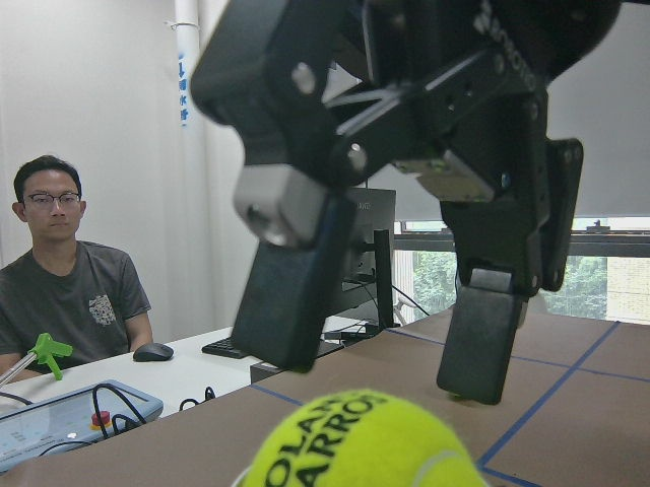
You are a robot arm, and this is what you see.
Input: What's the camera's distance to pixel [321, 122]?
Output: Pixel [321, 122] sits about 9.8 cm away.
Input: Checking: how far is pixel [25, 125] from my camera right now?
Output: It's 216.2 cm away.
Input: camera to pixel [384, 353] distance pls
Output: It's 92.7 cm away.
Input: Pixel [488, 459] is how far from the camera?
Output: It's about 53.6 cm away.
Input: I need to know if pixel [30, 45] is closer than 100 cm to the camera. Yes or no?
Output: No.
Input: Tell me the distance from the viewpoint to pixel [33, 119].
Output: 218.1 cm or so.
